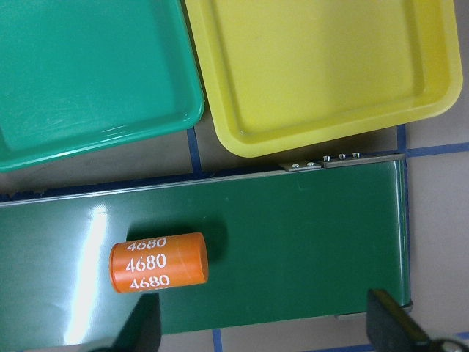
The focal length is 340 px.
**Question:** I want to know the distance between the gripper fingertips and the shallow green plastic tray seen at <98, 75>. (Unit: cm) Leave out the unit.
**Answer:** 31.4

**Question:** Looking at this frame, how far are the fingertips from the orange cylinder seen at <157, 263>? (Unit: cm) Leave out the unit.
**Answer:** 16.5

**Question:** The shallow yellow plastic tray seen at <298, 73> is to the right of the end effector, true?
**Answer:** Yes.

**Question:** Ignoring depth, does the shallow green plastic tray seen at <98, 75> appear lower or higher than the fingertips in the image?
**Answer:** Higher.

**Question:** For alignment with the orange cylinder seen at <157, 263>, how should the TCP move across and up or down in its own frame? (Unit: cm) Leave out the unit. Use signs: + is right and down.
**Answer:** -8.2, 3.5

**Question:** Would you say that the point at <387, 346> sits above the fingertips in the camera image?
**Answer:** No.

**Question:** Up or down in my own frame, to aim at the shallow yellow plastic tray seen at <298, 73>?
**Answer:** up

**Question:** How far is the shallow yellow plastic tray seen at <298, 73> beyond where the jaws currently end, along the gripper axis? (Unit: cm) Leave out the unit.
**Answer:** 23.2

